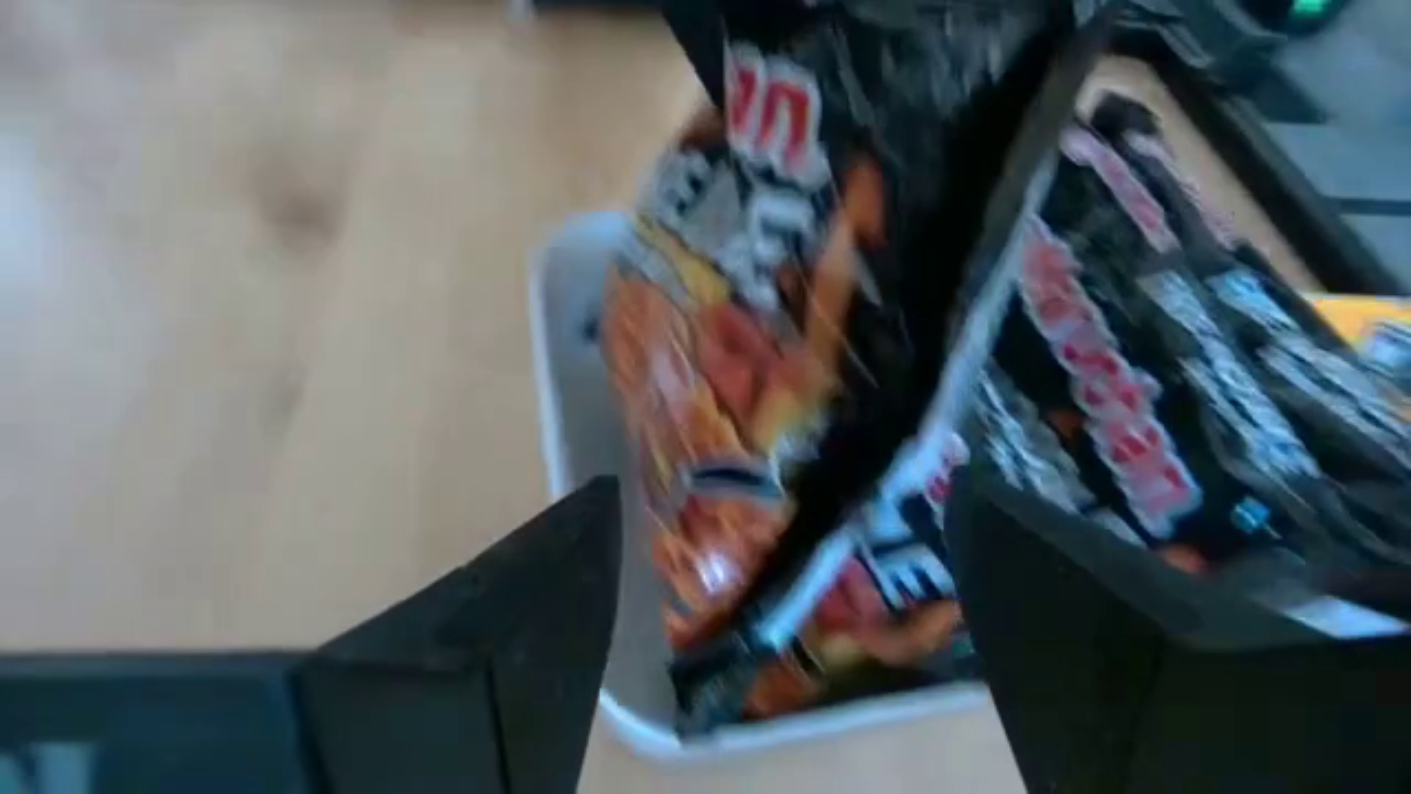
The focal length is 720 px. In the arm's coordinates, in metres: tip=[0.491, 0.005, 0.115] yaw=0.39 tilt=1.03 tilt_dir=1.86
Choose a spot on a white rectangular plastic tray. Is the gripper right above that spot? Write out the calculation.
White rectangular plastic tray: at (585, 444)
Where the gripper would land: (672, 714)
Offset right in the image ≈ -0.033 m
Offset up in the image ≈ 0.084 m
Image right, in the arm's axes = (cos(yaw), sin(yaw)) = (cos(0.39), sin(0.39)) = (0.925, 0.380)
Image up, in the arm's axes = (-sin(yaw), cos(yaw)) = (-0.380, 0.925)
Move = offset right * image right + offset up * image up = -0.033 * (0.925, 0.380) + 0.084 * (-0.380, 0.925) = (-0.062, 0.065) m
New position = tip + move = (0.491, 0.005) + (-0.062, 0.065) = (0.429, 0.070) m
Distance to move = sqrt((-0.062)^2 + 0.065^2) = 0.090 m
Lined up (within 0.02 m)? 0.090 >= 0.02, so no
